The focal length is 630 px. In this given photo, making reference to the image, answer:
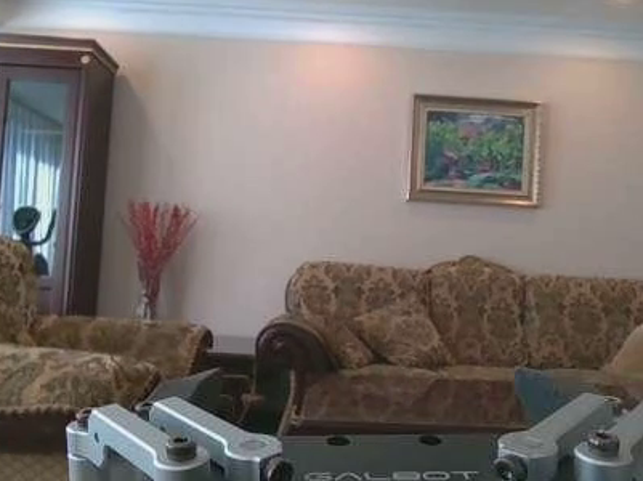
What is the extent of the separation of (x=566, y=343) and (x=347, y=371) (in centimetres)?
129.7

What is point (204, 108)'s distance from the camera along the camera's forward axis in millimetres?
3824

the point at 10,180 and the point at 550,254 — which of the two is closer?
the point at 10,180

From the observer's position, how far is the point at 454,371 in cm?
312.4

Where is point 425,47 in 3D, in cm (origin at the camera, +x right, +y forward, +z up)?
(64.3, 385.7, 118.7)

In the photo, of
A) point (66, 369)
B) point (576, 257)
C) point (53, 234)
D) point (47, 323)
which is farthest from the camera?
point (576, 257)

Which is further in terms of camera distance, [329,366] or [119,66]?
[119,66]

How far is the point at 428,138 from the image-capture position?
149.52 inches

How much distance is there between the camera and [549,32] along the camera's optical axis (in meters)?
3.849

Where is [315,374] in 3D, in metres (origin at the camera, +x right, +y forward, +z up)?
(-0.025, 2.822, -0.596)

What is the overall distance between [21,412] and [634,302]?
10.329 feet

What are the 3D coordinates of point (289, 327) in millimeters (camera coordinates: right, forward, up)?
(-138, 2808, -387)

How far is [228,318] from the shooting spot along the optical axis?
3.733 metres

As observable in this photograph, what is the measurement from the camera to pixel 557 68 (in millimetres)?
3848

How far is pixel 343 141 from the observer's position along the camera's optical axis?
3.812 metres

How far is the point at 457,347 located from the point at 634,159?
65.14 inches

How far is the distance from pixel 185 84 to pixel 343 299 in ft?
5.345

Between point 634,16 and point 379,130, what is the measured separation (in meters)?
1.678

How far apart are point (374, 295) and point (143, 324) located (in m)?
1.435

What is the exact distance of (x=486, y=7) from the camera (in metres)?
3.730

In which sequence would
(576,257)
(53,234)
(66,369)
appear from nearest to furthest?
(66,369) → (53,234) → (576,257)

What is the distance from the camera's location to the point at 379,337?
3.155 meters
